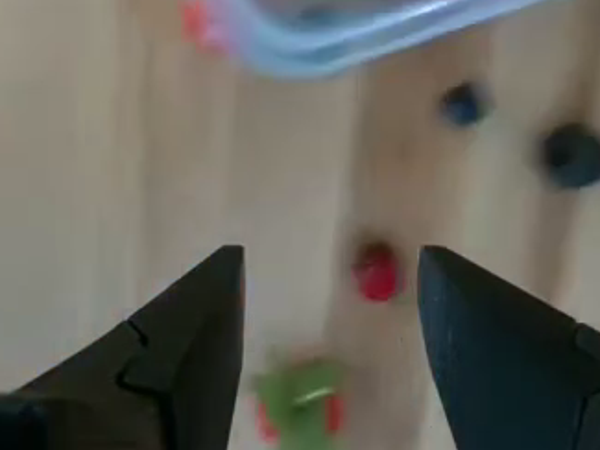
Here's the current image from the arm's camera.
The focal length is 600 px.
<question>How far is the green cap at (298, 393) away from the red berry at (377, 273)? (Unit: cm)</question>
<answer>6.1 cm.</answer>
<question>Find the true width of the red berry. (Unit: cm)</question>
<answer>1.8 cm.</answer>
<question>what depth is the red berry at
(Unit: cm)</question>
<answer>21.2 cm.</answer>
